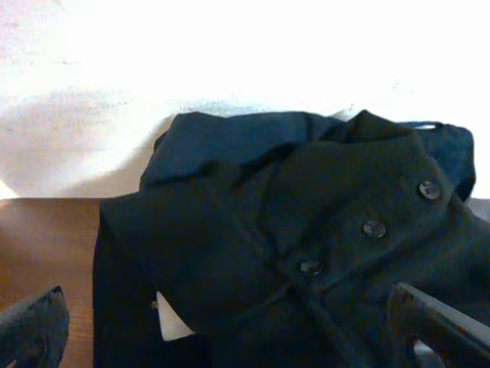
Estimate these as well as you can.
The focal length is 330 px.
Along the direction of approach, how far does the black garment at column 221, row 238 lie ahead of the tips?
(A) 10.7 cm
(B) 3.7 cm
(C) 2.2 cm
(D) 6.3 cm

(A)

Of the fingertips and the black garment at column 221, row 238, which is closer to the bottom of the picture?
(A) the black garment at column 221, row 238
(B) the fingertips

(B)

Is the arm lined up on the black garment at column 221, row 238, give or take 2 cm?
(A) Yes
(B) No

(B)

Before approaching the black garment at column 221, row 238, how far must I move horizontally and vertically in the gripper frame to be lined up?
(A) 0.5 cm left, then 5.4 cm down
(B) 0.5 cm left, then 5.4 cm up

(A)

